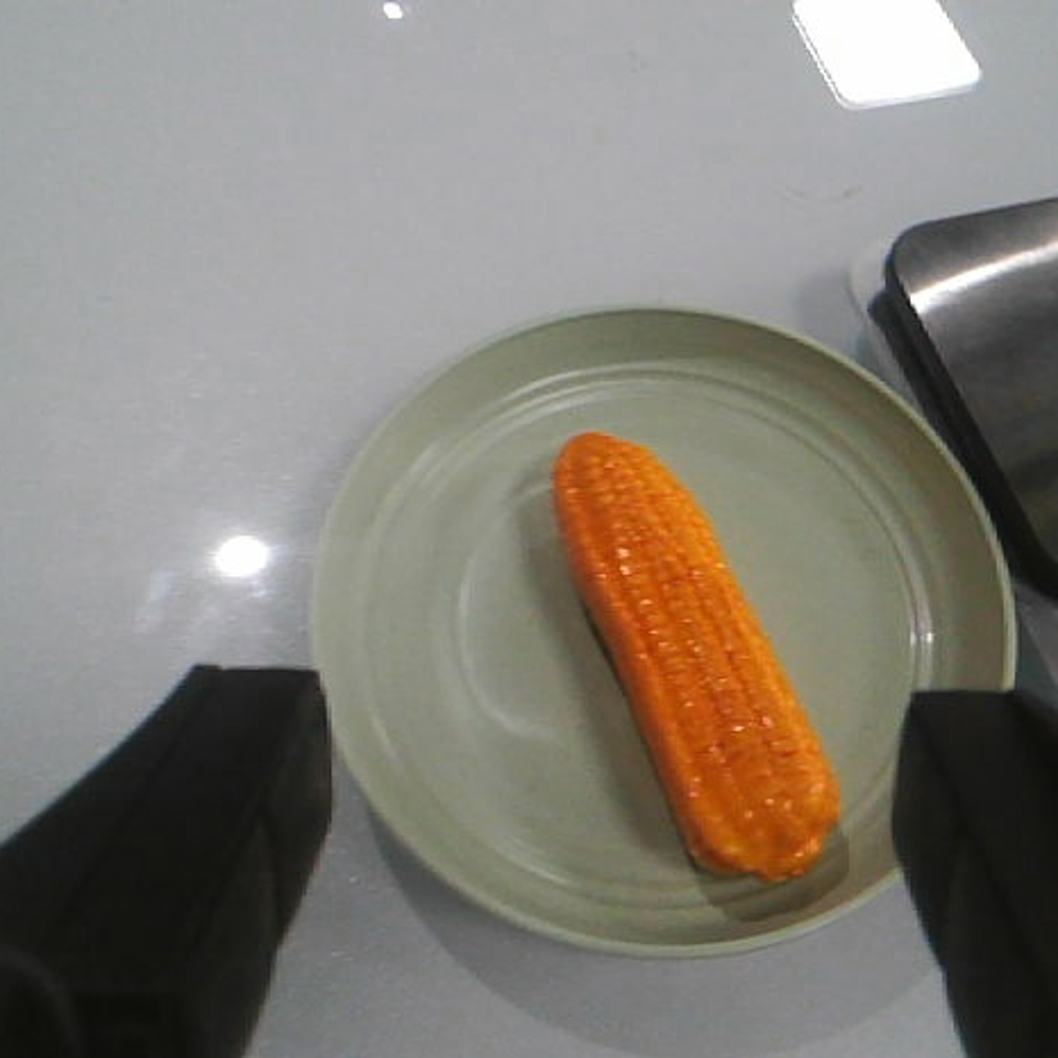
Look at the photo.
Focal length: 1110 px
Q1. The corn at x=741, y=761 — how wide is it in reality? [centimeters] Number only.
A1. 4

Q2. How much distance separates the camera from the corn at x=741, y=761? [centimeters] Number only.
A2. 27

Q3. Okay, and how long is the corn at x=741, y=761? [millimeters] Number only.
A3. 130

